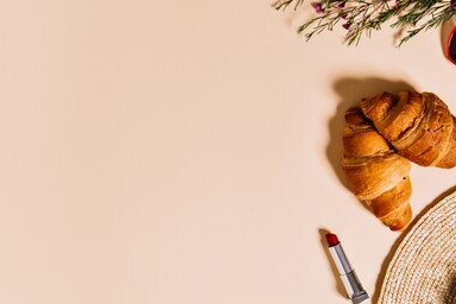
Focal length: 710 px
direct distance the croissant at pixel (375,171)–the lipstick tube at pixel (346,271): 12.1 cm.
the lipstick tube real width: 1.6 cm.
the croissant at pixel (375,171) - width: 6.4 cm.
true length of the croissant at pixel (375,171): 14.0 cm.
